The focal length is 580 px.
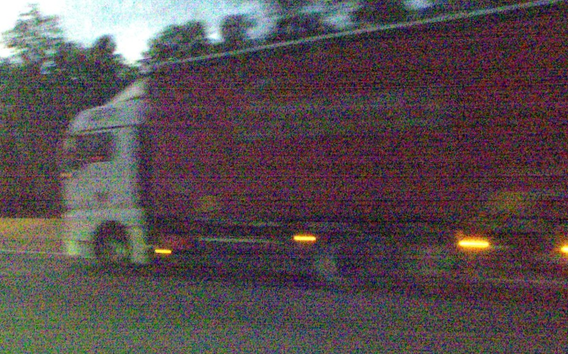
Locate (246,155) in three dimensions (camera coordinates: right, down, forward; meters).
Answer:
(-0.68, -0.36, 10.18)

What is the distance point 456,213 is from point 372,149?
5.02 ft

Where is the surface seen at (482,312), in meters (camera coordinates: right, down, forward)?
(2.54, 1.70, 7.94)

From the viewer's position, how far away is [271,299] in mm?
8595

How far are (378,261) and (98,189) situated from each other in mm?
5790

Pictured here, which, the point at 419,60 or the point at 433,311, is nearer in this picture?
the point at 433,311

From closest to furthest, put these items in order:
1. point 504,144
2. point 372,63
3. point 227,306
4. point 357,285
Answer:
point 227,306
point 504,144
point 372,63
point 357,285

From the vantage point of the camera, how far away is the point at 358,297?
8.90 meters

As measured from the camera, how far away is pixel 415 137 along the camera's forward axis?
907cm

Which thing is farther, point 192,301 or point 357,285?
point 357,285

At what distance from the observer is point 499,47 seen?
8.65 m

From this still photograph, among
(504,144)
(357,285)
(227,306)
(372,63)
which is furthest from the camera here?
(357,285)

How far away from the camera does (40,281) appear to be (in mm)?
9914

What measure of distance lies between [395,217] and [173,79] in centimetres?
491

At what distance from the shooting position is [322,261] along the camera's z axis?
969cm

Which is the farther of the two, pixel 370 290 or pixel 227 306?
pixel 370 290

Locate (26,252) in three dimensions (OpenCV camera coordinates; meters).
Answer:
(-7.17, 2.02, 15.22)

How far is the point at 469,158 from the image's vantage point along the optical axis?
28.7 feet

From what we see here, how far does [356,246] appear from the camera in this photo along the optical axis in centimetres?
945

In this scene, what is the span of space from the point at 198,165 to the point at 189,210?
3.37ft

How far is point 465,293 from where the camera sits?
959 cm

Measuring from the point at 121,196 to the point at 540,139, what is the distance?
24.2 feet

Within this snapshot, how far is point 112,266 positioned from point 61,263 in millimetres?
1321
